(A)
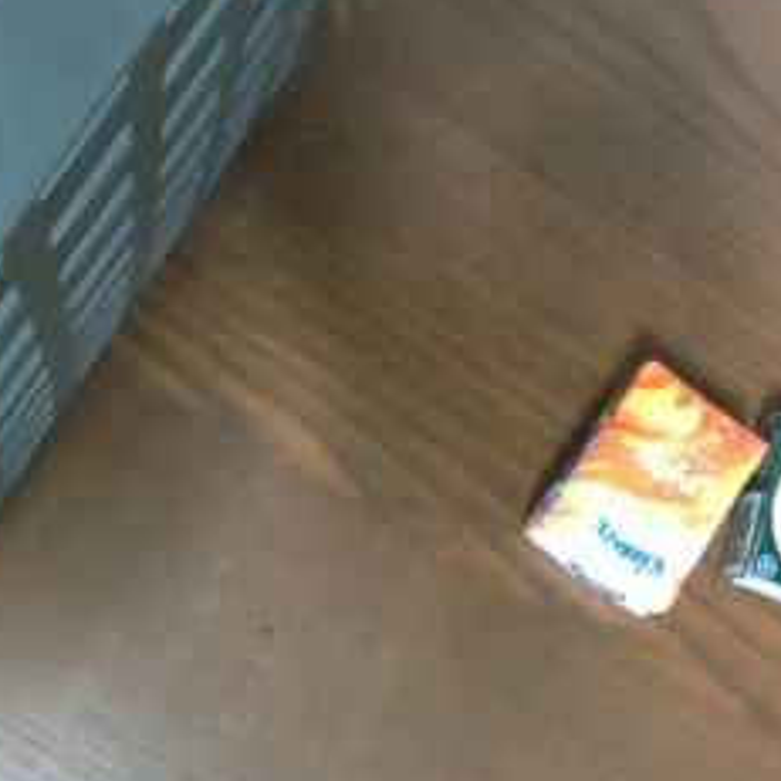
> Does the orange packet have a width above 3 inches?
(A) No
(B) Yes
A
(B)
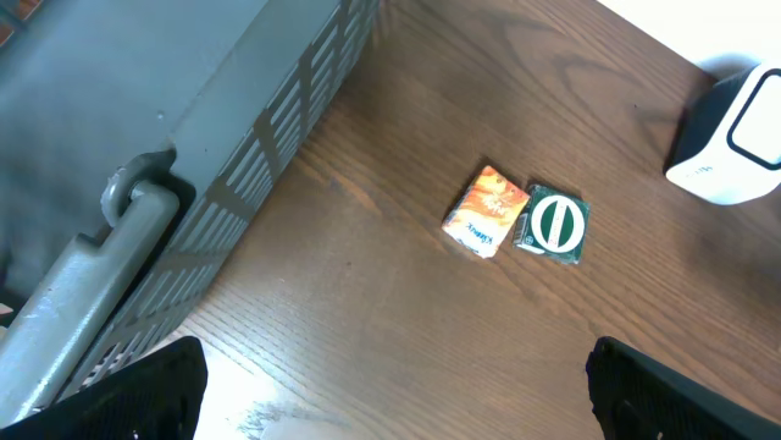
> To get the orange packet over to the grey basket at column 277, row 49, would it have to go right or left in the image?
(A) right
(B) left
B
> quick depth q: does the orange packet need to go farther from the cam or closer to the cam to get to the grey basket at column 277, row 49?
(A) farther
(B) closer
B
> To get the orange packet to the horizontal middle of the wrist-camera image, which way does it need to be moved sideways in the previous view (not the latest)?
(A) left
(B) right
A
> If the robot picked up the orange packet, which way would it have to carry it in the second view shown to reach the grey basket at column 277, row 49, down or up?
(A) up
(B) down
A
